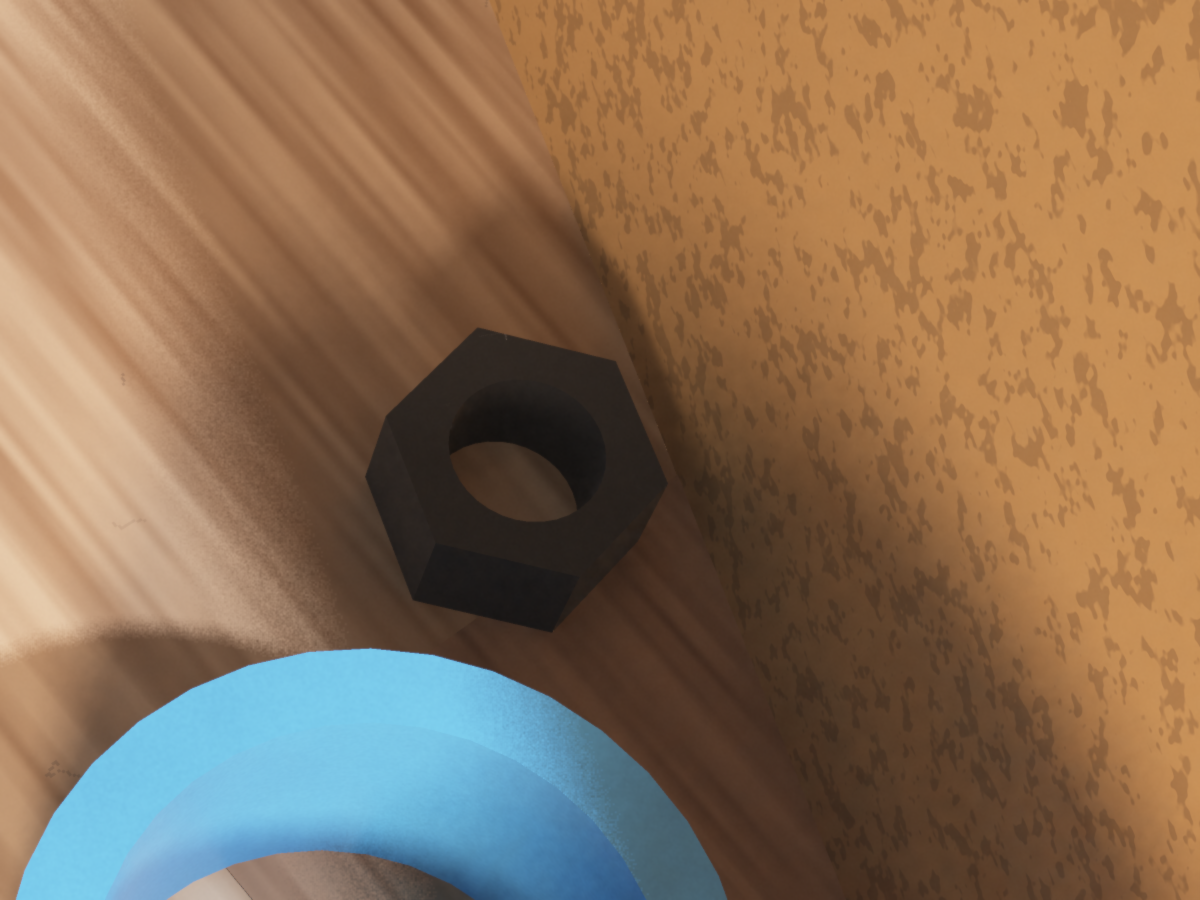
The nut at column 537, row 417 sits 49 centimeters from the camera.
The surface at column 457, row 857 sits 46 centimeters from the camera.
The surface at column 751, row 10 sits 44 centimeters from the camera.
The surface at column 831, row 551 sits 46 centimeters from the camera.
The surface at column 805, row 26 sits 43 centimeters from the camera.
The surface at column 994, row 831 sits 43 centimeters from the camera.
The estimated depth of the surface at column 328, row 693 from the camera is 42 centimeters.
